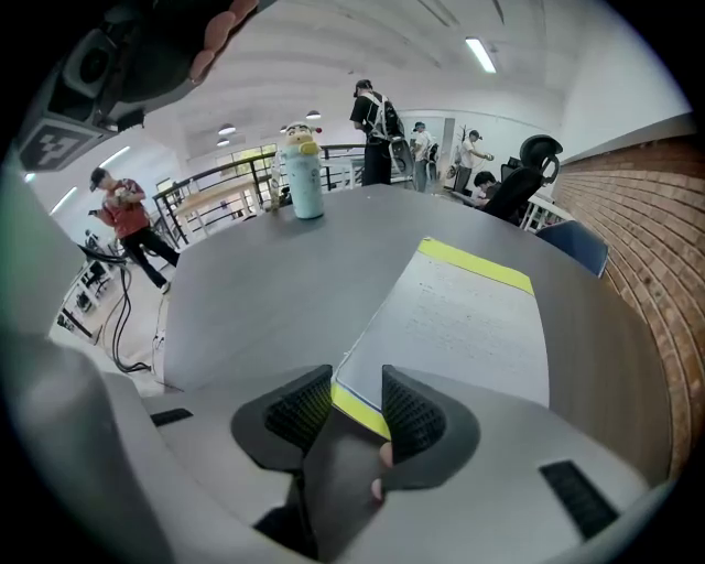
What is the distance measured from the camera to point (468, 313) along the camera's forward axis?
0.522ft

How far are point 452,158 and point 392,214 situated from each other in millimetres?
5323

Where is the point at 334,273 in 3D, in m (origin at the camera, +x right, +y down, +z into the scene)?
(-0.032, -0.016, 0.226)

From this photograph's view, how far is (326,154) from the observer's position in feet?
9.545

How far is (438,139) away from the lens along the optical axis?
3.660 meters

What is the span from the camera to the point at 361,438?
9.0 centimetres

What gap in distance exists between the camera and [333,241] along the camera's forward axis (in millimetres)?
291

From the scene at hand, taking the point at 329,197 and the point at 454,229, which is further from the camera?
the point at 329,197

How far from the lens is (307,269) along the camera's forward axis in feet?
0.769

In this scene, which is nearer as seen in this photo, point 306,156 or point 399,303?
point 399,303

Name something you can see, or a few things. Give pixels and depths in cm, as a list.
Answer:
- book [464, 321]: 15.3 cm
- table [255, 288]: 20.9 cm

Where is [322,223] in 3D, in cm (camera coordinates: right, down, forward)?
(-7.9, -14.1, 35.8)

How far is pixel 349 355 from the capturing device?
13.4 cm

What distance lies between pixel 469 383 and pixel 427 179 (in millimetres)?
4124

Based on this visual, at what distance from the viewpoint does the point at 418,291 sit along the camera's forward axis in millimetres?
186

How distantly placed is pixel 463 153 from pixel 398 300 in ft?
17.349

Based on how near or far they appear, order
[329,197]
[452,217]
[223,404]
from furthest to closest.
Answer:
[329,197], [452,217], [223,404]

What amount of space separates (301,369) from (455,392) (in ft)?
0.415
